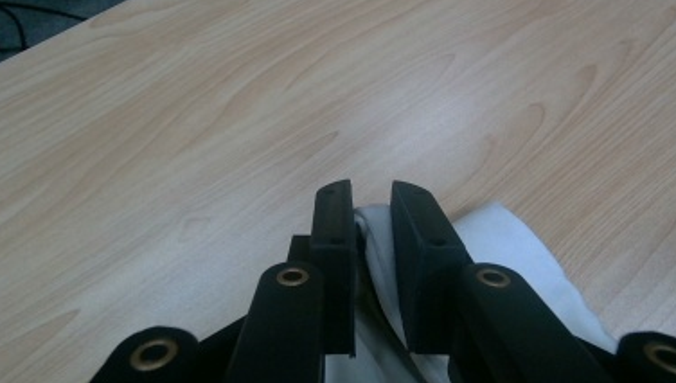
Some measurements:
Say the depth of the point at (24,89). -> 26.2 cm or so.
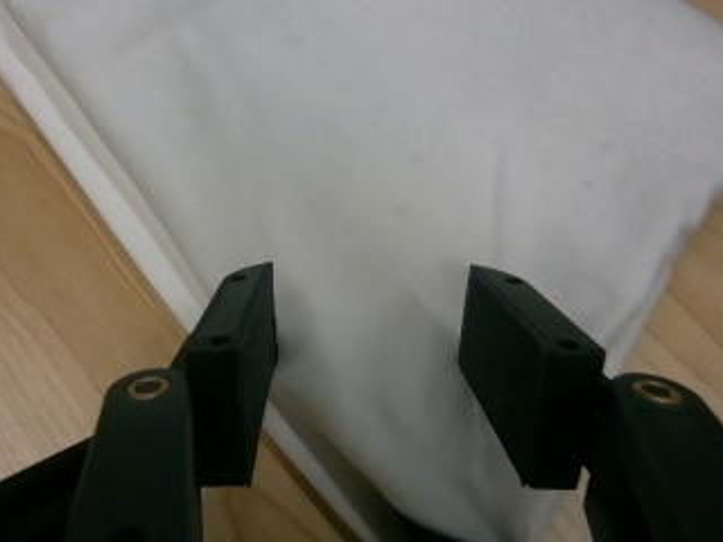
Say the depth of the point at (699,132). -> 16.2 cm or so.
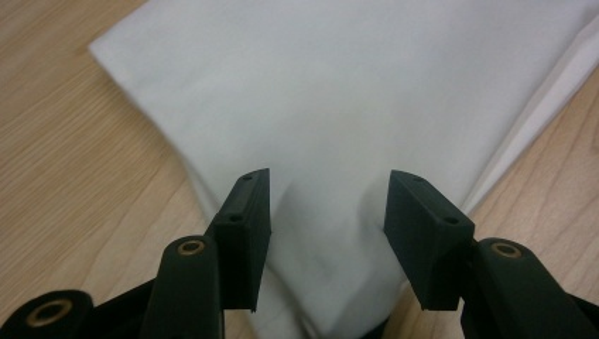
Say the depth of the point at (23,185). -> 13.8 cm or so.
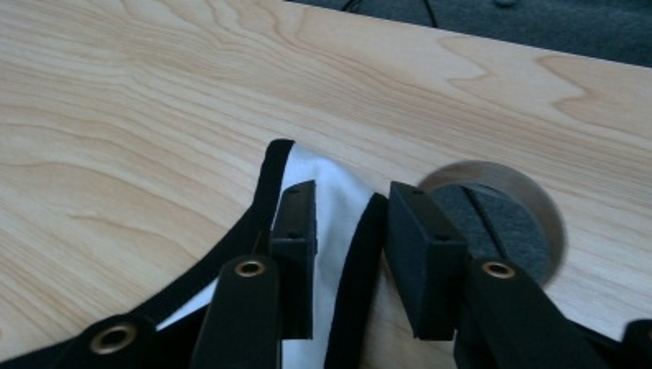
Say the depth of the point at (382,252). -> 9.8 cm or so.
